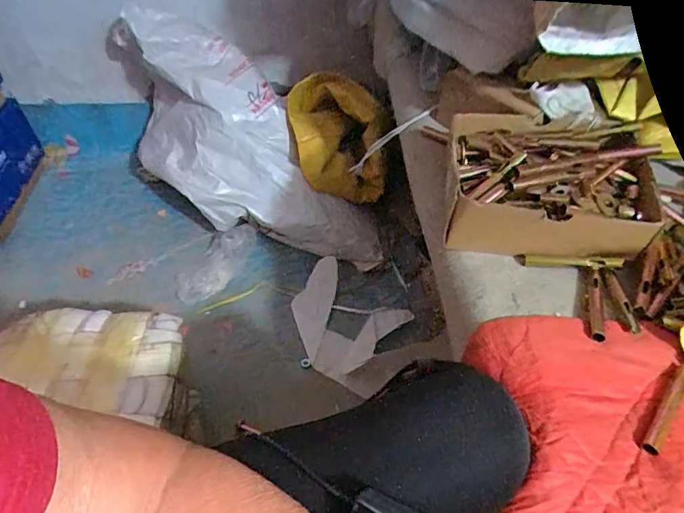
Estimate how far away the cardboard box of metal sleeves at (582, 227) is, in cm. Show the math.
Edge pixels: (446, 185), (657, 194)
Actual span ~ 21.9 cm
Span in the image = sqrt((657 - 446)**2 + (194 - 185)**2) = 211 px
Focal length ~ 470 px
Distance from the camera = focal length * actual span / span in the image = 470 * 21.9 / 211 = 48.8 cm
